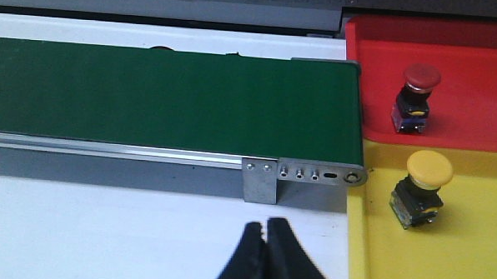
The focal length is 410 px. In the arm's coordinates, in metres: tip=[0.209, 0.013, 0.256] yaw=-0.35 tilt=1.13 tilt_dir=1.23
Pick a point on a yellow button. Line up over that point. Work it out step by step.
Yellow button: at (427, 185)
Going straight down, the gripper lands: below the image
Offset right in the image ≈ 0.128 m
Offset up in the image ≈ 0.156 m
Image right, in the arm's axes = (cos(yaw), sin(yaw)) = (cos(-0.35), sin(-0.35)) = (0.939, -0.343)
Image up, in the arm's axes = (-sin(yaw), cos(yaw)) = (0.343, 0.939)
Move = offset right · image right + offset up · image up = 0.128 · (0.939, -0.343) + 0.156 · (0.343, 0.939) = (0.174, 0.103) m
Goal = tip + move = (0.209, 0.013) + (0.174, 0.103) = (0.383, 0.116) m
Length of the move = √(0.174² + 0.103²) = 0.202 m
Lined up already (within 0.02 m)? 0.202 ≥ 0.02, so no
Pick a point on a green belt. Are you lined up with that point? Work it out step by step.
Green belt: at (183, 100)
Going straight down, the gripper lands: below the image
Offset right in the image ≈ -0.092 m
Offset up in the image ≈ 0.266 m
Image right, in the arm's axes = (cos(yaw), sin(yaw)) = (cos(-0.35), sin(-0.35)) = (0.939, -0.343)
Image up, in the arm's axes = (-sin(yaw), cos(yaw)) = (0.343, 0.939)
Move = offset right · image right + offset up · image up = -0.092 · (0.939, -0.343) + 0.266 · (0.343, 0.939) = (0.005, 0.281) m
Goal = tip + move = (0.209, 0.013) + (0.005, 0.281) = (0.214, 0.294) m
Length of the move = √(0.005² + 0.281²) = 0.281 m
Lined up (within 0.02 m)? 0.281 ≥ 0.02, so no
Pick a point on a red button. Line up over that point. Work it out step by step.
Red button: at (417, 94)
Going straight down, the gripper lands: below the image
Offset right in the image ≈ 0.155 m
Offset up in the image ≈ 0.285 m
Image right, in the arm's axes = (cos(yaw), sin(yaw)) = (cos(-0.35), sin(-0.35)) = (0.939, -0.343)
Image up, in the arm's axes = (-sin(yaw), cos(yaw)) = (0.343, 0.939)
Move = offset right · image right + offset up · image up = 0.155 · (0.939, -0.343) + 0.285 · (0.343, 0.939) = (0.243, 0.214) m
Goal = tip + move = (0.209, 0.013) + (0.243, 0.214) = (0.452, 0.227) m
Length of the move = √(0.243² + 0.214²) = 0.324 m
Lined up already (within 0.02 m)? 0.324 ≥ 0.02, so no
